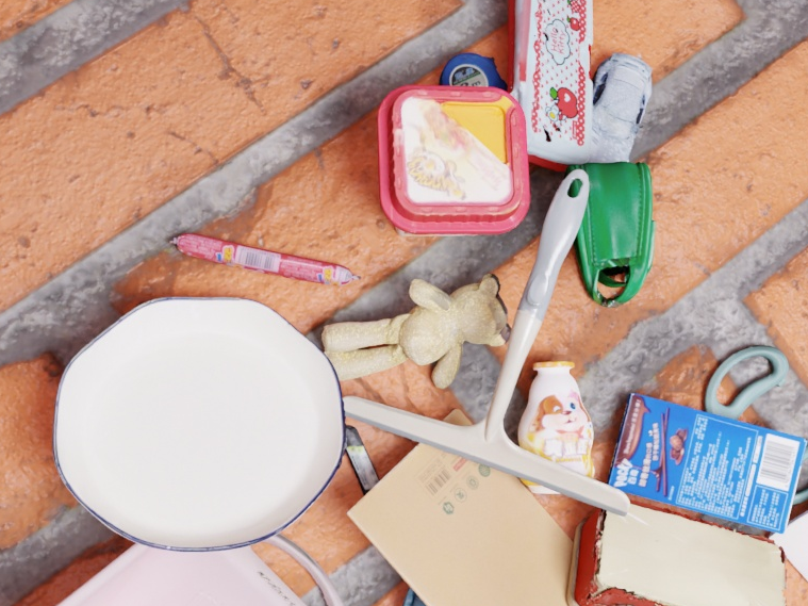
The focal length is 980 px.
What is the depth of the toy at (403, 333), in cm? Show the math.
Endpoints: (321, 344), (509, 328)
Real size: about 15.6 cm
Apparent size = sqrt((509 - 321)^2 + (344 - 328)^2) = 189 px
Depth = focal length * real size / apparent size = 980 * 15.6 / 189 = 80.9 cm
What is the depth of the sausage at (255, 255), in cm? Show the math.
Endpoints: (172, 239), (358, 279)
Real size: about 15.6 cm
Apparent size = sqrt((358 - 172)^2 + (279 - 239)^2) = 190 px
Depth = focal length * real size / apparent size = 980 * 15.6 / 190 = 80.5 cm
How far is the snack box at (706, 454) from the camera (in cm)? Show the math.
Endpoints: (618, 441), (796, 489)
Real size: about 15.9 cm
Apparent size = sqrt((796 - 618)^2 + (489 - 441)^2) = 184 px
Depth = focal length * real size / apparent size = 980 * 15.9 / 184 = 84.7 cm
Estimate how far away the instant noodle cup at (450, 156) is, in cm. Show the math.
Endpoints: (378, 160), (528, 160)
Real size: about 12.2 cm
Apparent size = 528 - 378 = 150 px
Depth = focal length * real size / apparent size = 980 * 12.2 / 150 = 79.7 cm
